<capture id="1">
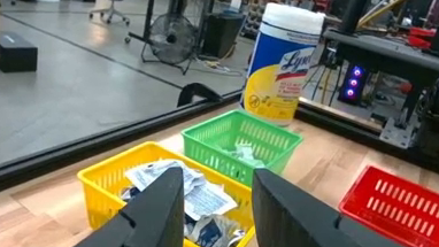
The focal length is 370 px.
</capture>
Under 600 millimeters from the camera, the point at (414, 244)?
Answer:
Yes
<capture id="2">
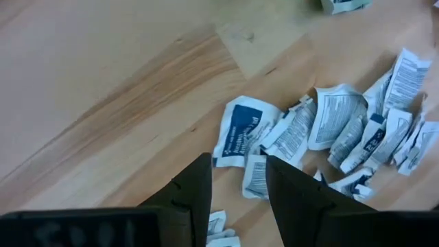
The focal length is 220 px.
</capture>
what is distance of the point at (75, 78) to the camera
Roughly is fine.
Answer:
109 millimeters.
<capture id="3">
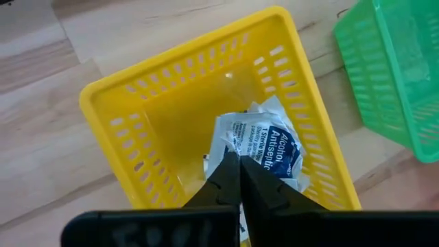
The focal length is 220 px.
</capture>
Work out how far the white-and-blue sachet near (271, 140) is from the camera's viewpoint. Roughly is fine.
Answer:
I'd estimate 109 millimeters.
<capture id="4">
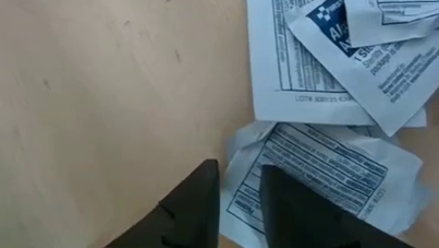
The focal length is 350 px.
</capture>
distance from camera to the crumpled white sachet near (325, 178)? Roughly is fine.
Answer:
112 millimeters or so.
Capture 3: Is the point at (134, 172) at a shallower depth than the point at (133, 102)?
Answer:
Yes
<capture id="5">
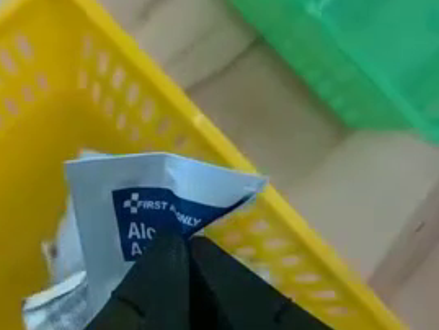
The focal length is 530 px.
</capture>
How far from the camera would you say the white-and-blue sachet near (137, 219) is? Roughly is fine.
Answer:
About 114 millimeters from the camera.
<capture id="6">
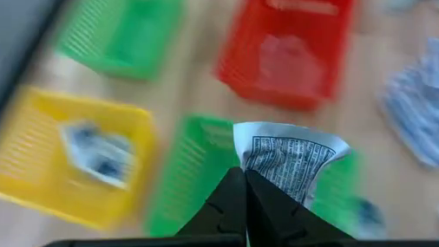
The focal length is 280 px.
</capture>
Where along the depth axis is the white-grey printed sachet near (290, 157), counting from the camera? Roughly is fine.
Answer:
106 millimeters from the camera.
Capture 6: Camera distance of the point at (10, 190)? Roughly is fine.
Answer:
Roughly 283 millimeters.
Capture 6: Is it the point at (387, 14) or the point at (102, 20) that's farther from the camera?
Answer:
The point at (102, 20) lies farther out.
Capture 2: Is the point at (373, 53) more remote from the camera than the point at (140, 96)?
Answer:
Yes
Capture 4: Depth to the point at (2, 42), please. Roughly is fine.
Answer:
About 117 millimeters.
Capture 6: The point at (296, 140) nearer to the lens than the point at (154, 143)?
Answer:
Yes
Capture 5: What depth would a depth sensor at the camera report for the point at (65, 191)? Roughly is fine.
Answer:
Approximately 193 millimeters.
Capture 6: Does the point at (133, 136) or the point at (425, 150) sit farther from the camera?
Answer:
That's the point at (133, 136).
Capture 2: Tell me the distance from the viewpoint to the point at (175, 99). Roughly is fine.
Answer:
128 millimeters from the camera.
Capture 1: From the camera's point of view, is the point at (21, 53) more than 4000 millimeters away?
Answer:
No
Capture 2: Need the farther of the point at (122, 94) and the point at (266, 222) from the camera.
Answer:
That would be the point at (266, 222).
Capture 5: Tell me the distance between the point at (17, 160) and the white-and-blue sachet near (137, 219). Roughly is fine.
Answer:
approx 96 millimeters
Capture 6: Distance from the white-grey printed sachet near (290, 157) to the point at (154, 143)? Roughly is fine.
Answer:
Around 224 millimeters, point to point.
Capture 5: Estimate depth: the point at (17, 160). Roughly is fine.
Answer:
Approximately 190 millimeters.
